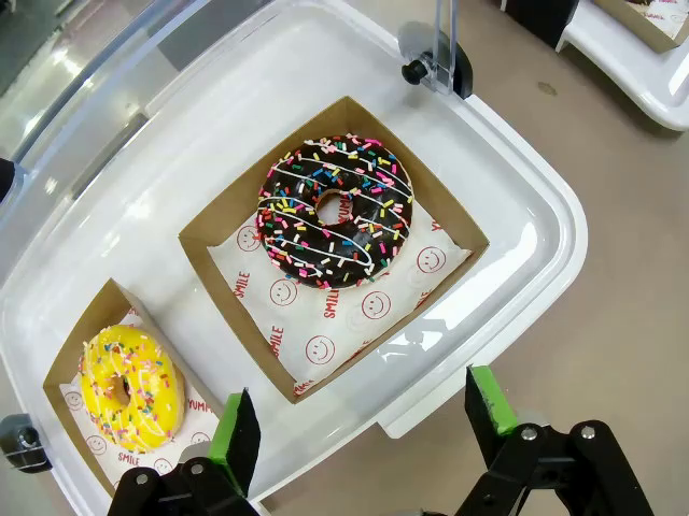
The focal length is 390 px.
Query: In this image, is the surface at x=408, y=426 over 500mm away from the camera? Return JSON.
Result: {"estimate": false}
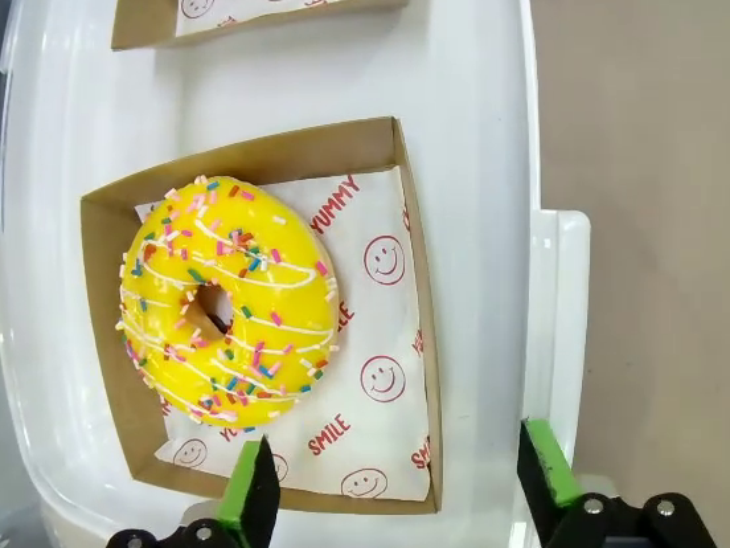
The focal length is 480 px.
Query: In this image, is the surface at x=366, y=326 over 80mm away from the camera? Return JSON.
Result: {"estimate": true}
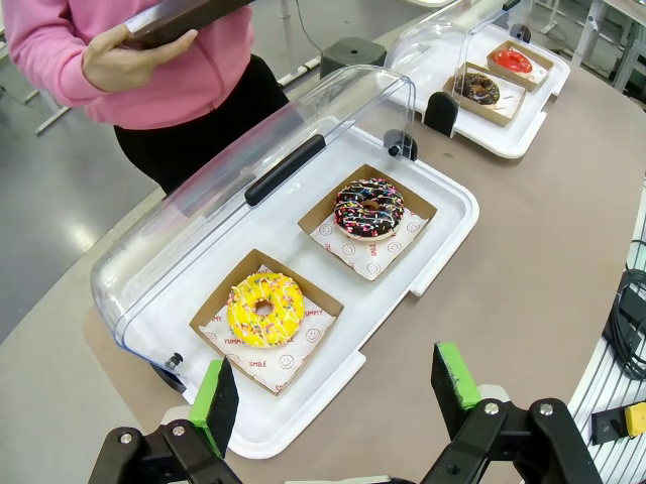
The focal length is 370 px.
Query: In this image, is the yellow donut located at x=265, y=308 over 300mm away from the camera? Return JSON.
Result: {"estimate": true}
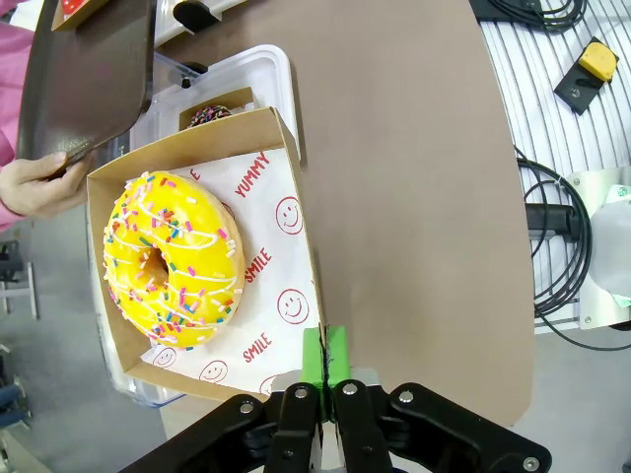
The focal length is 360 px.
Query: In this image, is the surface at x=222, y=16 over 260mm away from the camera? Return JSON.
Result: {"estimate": true}
